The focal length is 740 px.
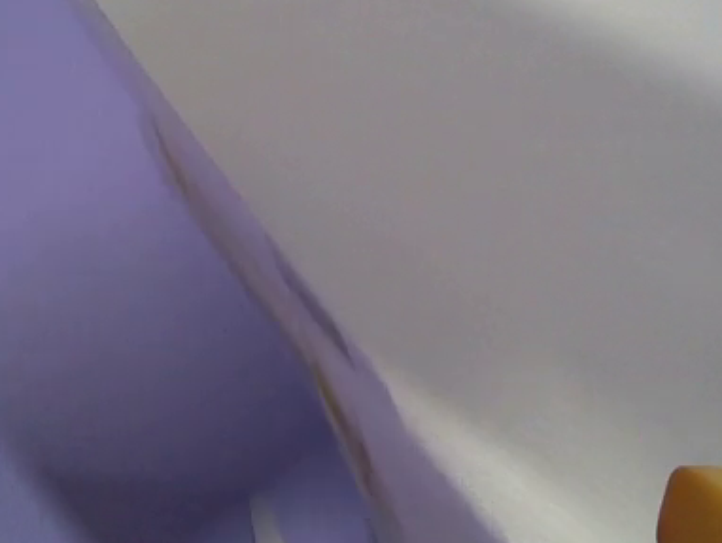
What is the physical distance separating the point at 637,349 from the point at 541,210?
5.0cm

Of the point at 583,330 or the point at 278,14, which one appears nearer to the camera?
the point at 583,330

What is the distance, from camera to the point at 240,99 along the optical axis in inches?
10.81

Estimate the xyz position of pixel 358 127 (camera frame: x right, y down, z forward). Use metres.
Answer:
(-0.001, -0.051, 0.261)

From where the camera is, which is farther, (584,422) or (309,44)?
(309,44)

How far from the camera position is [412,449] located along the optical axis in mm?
226

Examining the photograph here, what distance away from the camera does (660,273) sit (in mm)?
228

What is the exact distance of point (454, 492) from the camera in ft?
0.724

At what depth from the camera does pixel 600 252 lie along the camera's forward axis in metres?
0.233

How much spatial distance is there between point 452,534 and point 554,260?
3.42 inches

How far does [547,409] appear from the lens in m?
0.223

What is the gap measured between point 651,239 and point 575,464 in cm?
7.1

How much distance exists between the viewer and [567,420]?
0.221 m

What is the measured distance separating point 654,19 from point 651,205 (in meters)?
0.066

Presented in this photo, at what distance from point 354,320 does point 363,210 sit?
0.038m

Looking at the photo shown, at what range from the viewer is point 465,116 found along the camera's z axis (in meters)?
0.254

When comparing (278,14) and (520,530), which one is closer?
(520,530)

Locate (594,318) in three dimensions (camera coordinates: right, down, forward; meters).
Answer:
(0.068, 0.014, 0.228)

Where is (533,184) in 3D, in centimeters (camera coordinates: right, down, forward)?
(5.5, -2.8, 24.3)

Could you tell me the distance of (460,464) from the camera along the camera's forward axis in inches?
8.78
